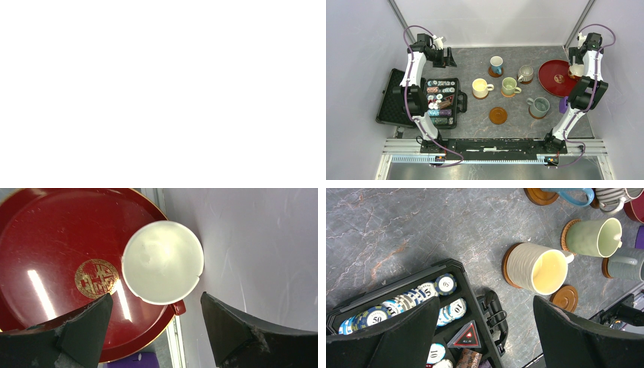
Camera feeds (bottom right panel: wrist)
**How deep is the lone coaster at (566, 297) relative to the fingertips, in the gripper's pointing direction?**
17.7 cm

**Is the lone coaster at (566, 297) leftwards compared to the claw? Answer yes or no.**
No

